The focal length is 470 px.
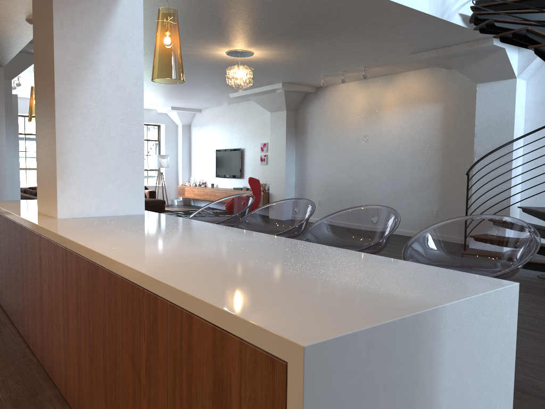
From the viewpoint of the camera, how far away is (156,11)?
5431 mm

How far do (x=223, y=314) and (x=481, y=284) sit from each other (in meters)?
0.81

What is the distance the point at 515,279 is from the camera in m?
5.28

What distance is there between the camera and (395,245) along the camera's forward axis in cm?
755

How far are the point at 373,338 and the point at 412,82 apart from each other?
819cm

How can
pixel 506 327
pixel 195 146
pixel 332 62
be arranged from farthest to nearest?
pixel 195 146
pixel 332 62
pixel 506 327

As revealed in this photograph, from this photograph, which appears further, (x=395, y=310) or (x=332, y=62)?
(x=332, y=62)

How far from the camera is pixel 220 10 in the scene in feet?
17.6

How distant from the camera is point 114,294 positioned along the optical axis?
5.84ft

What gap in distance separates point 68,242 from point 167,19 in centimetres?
114

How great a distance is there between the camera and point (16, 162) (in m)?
8.12

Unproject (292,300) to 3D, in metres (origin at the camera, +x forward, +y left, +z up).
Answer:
(1.25, -0.05, -0.25)

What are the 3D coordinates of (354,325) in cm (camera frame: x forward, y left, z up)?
(105, -18, -27)

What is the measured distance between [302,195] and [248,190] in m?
1.75

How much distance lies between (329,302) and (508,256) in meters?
1.11

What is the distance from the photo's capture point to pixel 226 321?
1148mm

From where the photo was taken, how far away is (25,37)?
4791mm

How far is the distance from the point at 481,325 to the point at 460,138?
7.08m

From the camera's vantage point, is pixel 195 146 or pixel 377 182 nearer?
pixel 377 182

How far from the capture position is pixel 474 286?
1.42 metres

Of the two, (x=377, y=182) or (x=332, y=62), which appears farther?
(x=377, y=182)

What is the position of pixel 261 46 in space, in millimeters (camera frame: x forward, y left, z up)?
(6937, 168, 2319)

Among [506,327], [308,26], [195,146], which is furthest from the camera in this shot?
[195,146]
